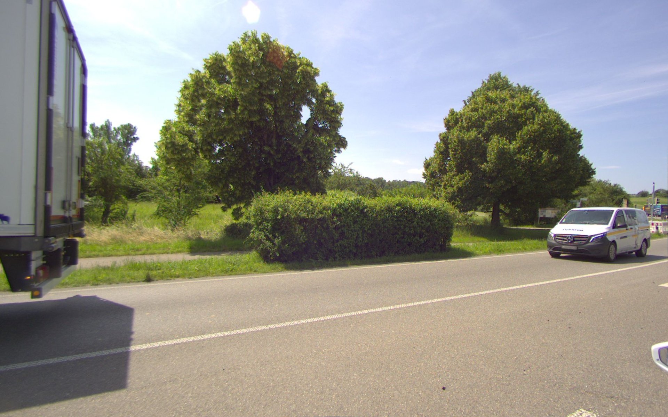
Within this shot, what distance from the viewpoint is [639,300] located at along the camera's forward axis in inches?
230

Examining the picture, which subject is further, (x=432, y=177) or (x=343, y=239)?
(x=432, y=177)

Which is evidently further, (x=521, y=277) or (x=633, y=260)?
(x=633, y=260)

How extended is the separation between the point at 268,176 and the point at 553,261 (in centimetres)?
1182

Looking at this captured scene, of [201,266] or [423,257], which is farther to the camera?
[423,257]

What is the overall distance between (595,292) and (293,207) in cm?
703

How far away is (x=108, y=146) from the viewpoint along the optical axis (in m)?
4.15

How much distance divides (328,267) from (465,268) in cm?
367

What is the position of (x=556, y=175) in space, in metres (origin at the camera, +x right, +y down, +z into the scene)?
(15.43, -2.39, 24.02)

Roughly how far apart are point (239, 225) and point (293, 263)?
6826 mm

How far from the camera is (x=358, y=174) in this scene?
2935 centimetres

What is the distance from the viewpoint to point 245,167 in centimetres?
1537

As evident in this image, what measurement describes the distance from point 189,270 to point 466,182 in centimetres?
1900

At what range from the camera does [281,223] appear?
388 inches

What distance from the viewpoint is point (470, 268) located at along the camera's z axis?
8.93 m

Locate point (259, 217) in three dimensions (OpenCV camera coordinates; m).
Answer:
(-2.24, 0.18, 10.02)

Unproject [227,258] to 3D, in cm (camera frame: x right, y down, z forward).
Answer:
(-287, 121, 904)

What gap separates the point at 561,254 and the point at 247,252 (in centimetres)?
1101

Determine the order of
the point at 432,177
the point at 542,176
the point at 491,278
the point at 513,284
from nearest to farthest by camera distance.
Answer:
the point at 513,284
the point at 491,278
the point at 542,176
the point at 432,177

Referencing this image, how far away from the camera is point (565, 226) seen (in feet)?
41.7

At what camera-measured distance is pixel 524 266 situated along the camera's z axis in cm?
941

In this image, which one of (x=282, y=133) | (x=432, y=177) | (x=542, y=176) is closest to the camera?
(x=282, y=133)

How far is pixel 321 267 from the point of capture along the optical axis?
8.77 m
